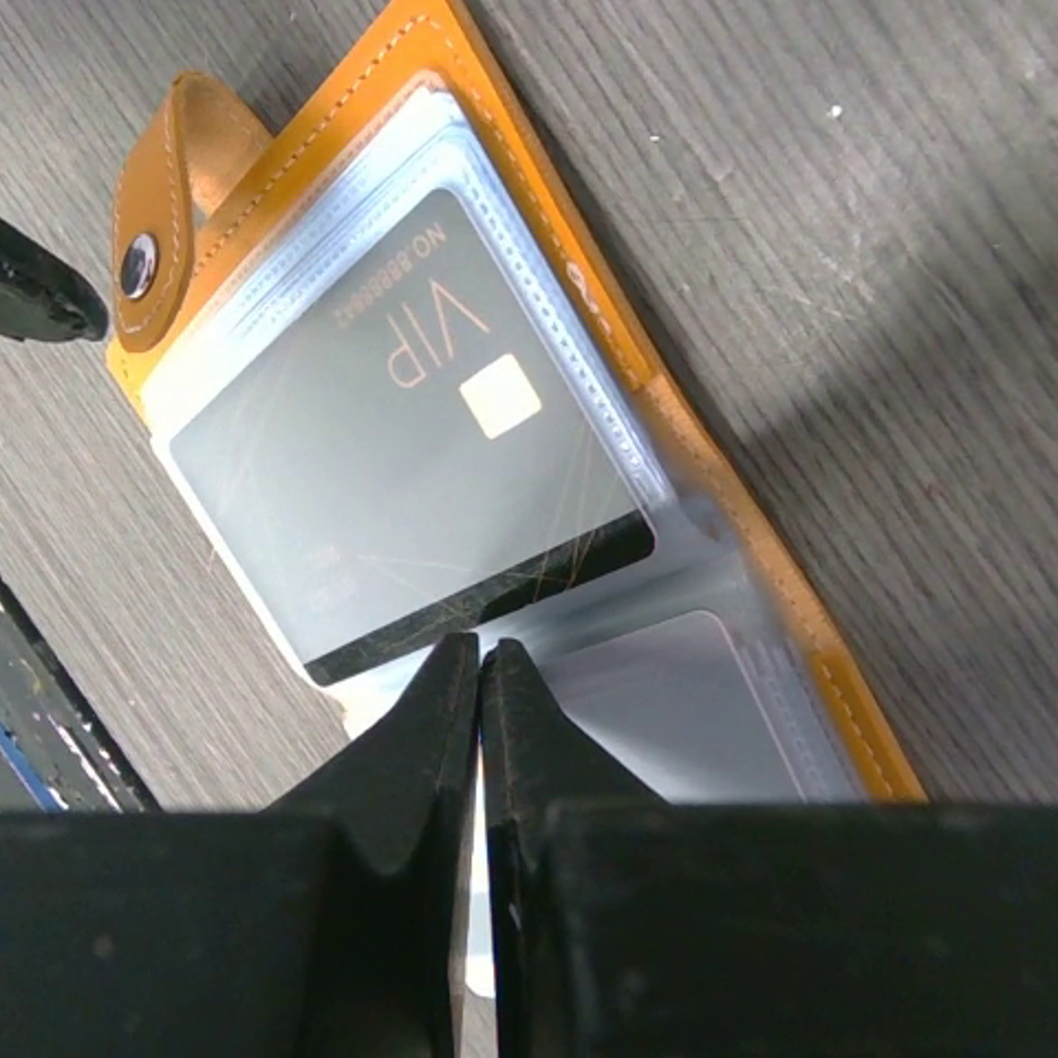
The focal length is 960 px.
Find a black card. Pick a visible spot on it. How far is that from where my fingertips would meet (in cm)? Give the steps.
Where the fingertips would meet: pixel (476, 656), depth ≈ 14.9 cm
Black card: pixel (393, 461), depth ≈ 14.1 cm
Ahead = object depth − fingertip depth = 14.1 − 14.9 = -0.8 cm
Right of the fingertips ≈ -1.2 cm
Down from the fingertips ≈ -3.0 cm
Straight-line distance = √(ahead² + right² + down²) = √((-0.8)² + (-1.2)² + (-3.0)²) = 3.3 cm
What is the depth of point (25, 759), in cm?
31.9
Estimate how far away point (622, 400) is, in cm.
11.8
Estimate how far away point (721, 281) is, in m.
0.114
